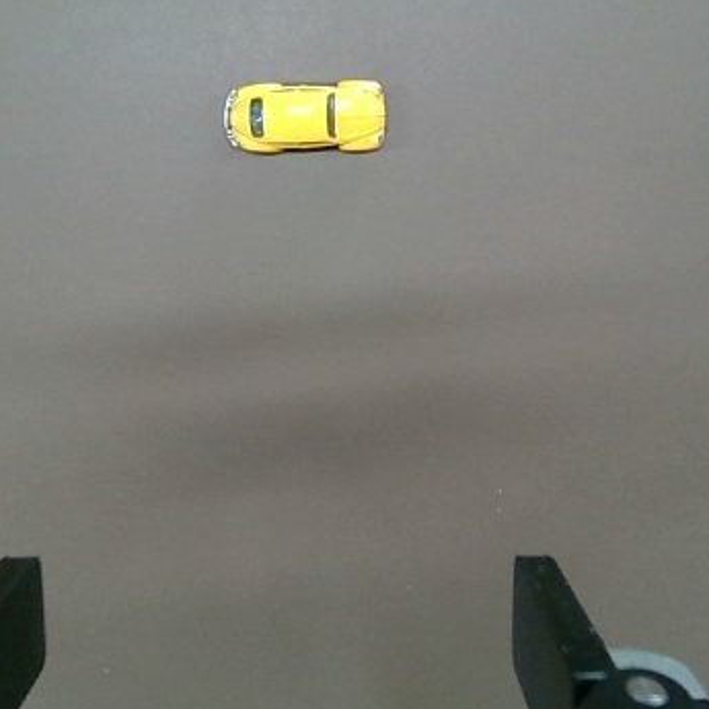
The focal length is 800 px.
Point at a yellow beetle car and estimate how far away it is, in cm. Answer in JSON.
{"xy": [272, 116], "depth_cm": 53.0}
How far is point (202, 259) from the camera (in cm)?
57.5
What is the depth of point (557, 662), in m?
0.118
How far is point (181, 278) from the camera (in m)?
0.577
